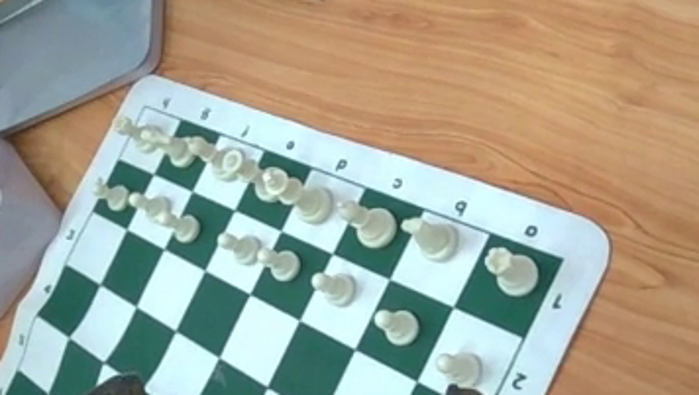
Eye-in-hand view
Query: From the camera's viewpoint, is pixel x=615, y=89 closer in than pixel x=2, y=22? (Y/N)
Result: Y
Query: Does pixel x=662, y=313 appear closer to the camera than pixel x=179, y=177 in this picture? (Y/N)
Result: Y
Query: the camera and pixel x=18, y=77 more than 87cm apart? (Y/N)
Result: N
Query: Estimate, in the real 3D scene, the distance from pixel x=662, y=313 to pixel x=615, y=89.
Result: 10.3cm
